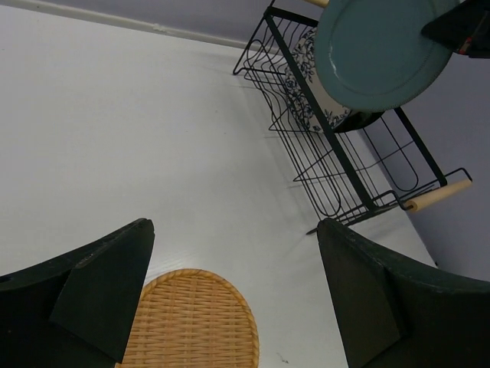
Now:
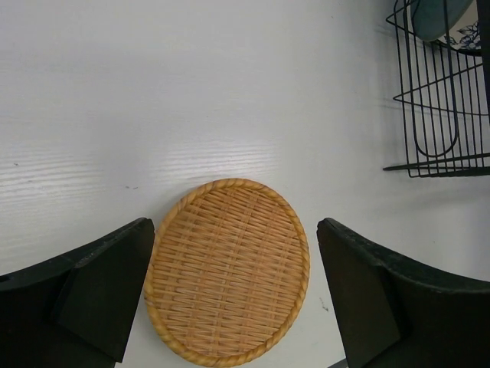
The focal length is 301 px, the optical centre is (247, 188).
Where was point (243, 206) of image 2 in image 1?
[187, 291]
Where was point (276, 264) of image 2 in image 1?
[227, 332]
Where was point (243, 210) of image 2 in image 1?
[187, 294]
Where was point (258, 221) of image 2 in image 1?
[202, 299]
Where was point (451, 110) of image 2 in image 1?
[342, 173]
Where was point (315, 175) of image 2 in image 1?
[243, 252]
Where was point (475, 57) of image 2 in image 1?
[347, 134]
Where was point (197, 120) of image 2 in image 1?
hidden
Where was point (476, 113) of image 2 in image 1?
[363, 171]
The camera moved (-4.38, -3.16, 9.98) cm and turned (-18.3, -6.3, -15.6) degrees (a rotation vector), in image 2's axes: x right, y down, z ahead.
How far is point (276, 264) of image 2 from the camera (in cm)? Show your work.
Same point in image 1: (227, 332)
Lens distortion: small
Corrected for the turn = (227, 332) rotated by (18.3, 6.3, 15.6) degrees = (238, 222)
Disparity in y = 222 - 264 = -42 px
Pixels from centre = 222 - 188 = 34 px
Depth = (focal length * move down - pixels from centre * move ahead) / disparity = (301 * (-3.16) - 34 * 9.98) / (-42) = (-951.16 - 339.32) / (-42) = -1290.48 / (-42) = 30.7 cm
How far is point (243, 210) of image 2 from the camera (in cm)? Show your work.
Same point in image 1: (187, 294)
Lens distortion: small
Corrected for the turn = (187, 294) rotated by (18.3, 6.3, 15.6) degrees = (211, 180)
Disparity in x = 211 - 243 = -32 px
Pixels from centre = 211 - 247 = -36 px
Depth = (focal length * move right - pixels from centre * move ahead) / disparity = (301 * (-4.38) - (-36) * 9.98) / (-32) = (-1318.38 - (-359.28)) / (-32) = -959.1 / (-32) = 30.0 cm
